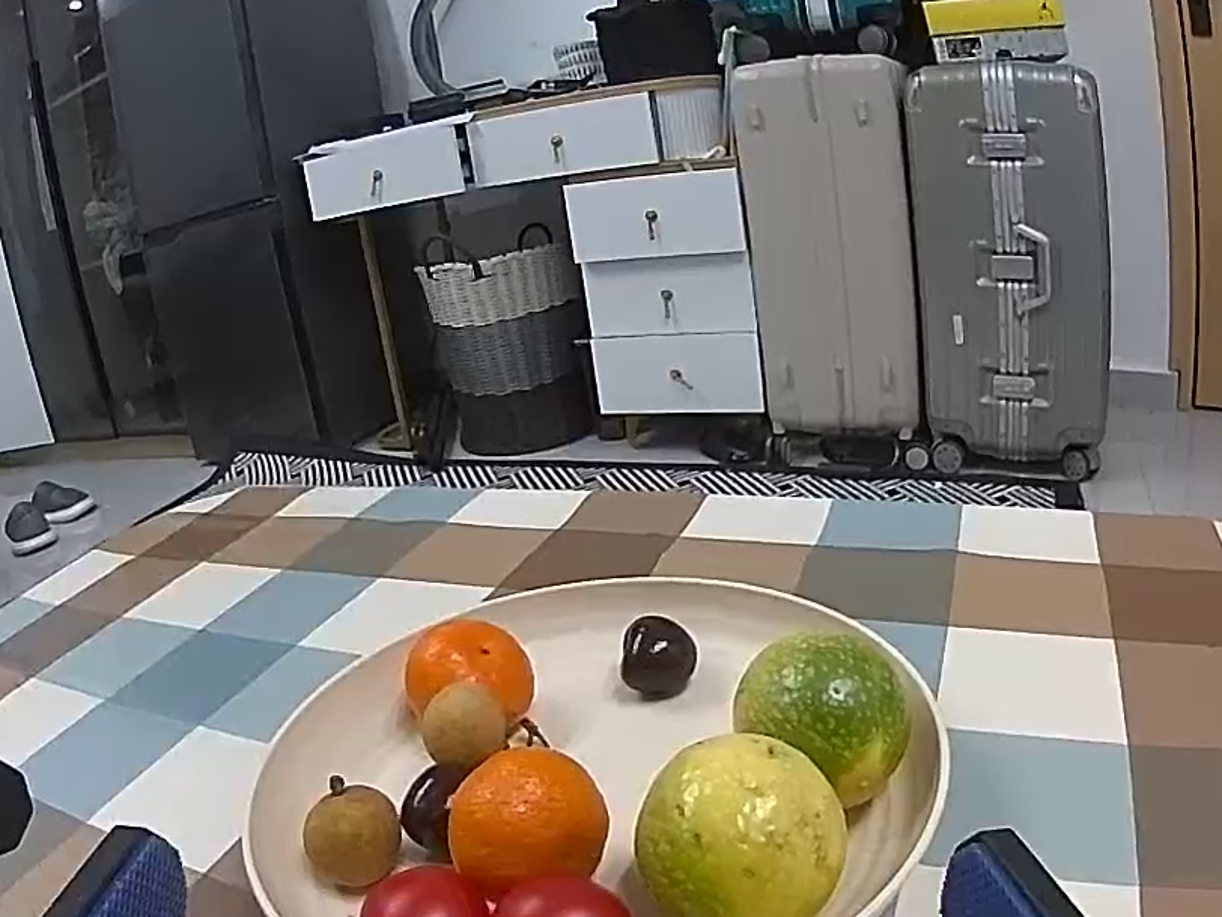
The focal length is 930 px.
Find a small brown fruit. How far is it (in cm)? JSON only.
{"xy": [349, 834], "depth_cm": 26.0}
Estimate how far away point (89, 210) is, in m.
2.511
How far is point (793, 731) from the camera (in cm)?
24.3
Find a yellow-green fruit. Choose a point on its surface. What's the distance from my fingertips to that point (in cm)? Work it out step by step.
Where the fingertips would meet: at (573, 838), depth ≈ 12.9 cm
Yellow-green fruit: at (742, 828), depth ≈ 20.4 cm
Ahead = object depth - fingertip depth = 20.4 - 12.9 = 7.5 cm
Right of the fingertips ≈ 3.9 cm
Down from the fingertips ≈ 1.9 cm
Straight-line distance = √(ahead² + right² + down²) = √(7.5² + 3.9² + 1.9²) = 8.7 cm
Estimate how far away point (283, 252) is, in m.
2.155
